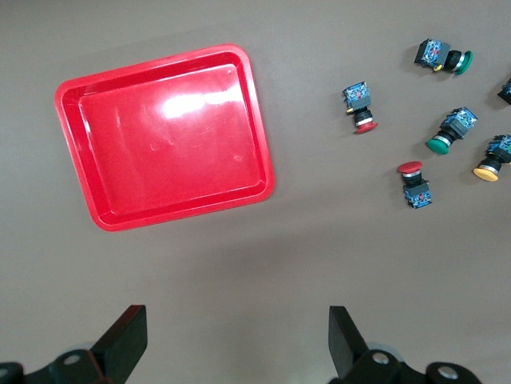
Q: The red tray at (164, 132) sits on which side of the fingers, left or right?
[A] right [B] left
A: [B] left
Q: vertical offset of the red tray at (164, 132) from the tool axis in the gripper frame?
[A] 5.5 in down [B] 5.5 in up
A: [B] 5.5 in up
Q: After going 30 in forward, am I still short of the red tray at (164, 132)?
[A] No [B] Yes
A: [A] No
